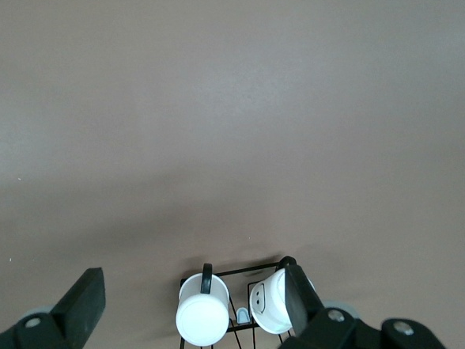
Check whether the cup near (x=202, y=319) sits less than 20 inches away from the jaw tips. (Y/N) Y.
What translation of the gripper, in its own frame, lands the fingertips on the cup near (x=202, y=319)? Left: 0.3 inches / down: 9.1 inches / forward: 11.7 inches.
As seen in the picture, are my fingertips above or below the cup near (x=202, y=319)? Above.
